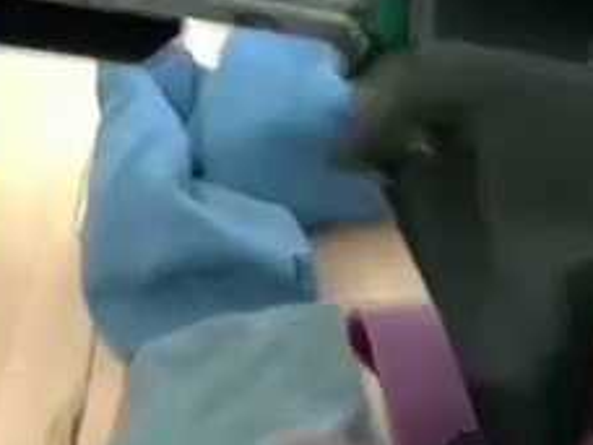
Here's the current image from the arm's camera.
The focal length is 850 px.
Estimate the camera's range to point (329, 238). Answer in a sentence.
Relative to the camera, point (329, 238) sits at a depth of 0.298 m.

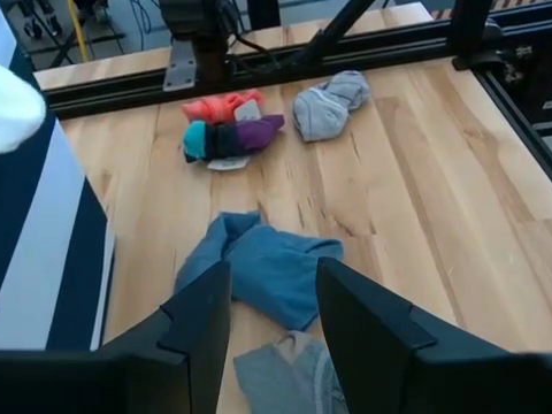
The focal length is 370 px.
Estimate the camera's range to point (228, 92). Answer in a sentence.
Relative to the camera, point (228, 92) sits at a depth of 0.607 m.

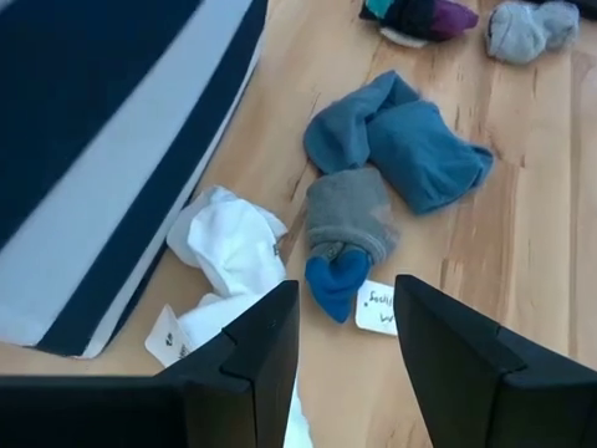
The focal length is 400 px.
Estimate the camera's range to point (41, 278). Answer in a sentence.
Relative to the camera, point (41, 278) sits at a depth of 0.177 m.

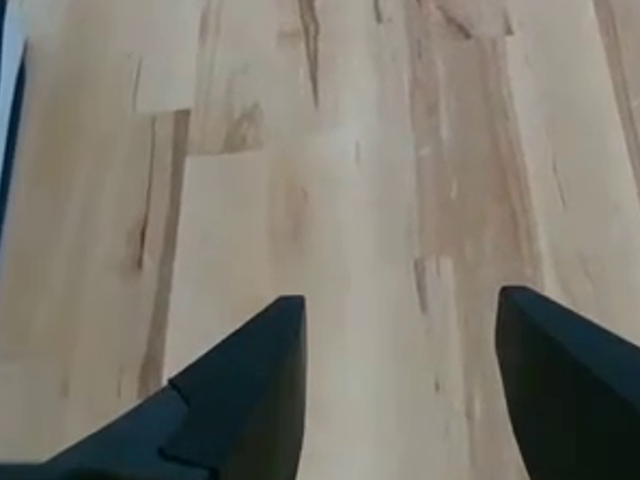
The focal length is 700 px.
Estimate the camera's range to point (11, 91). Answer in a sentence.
Relative to the camera, point (11, 91) sits at a depth of 0.416 m.

